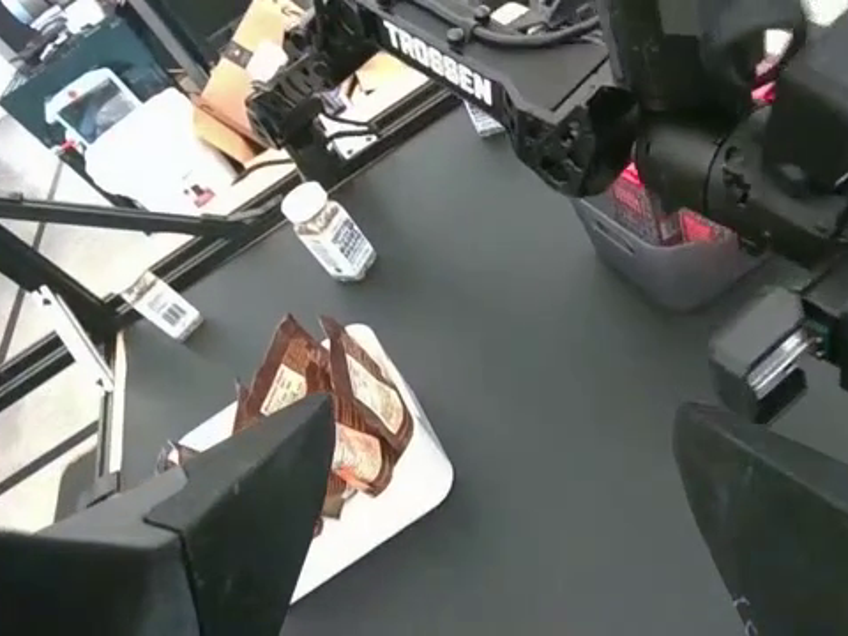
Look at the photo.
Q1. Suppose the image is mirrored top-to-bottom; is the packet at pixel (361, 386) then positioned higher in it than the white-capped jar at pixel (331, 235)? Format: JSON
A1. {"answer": "yes"}

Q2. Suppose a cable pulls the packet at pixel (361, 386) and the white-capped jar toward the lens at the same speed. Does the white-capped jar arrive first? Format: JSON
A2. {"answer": "no"}

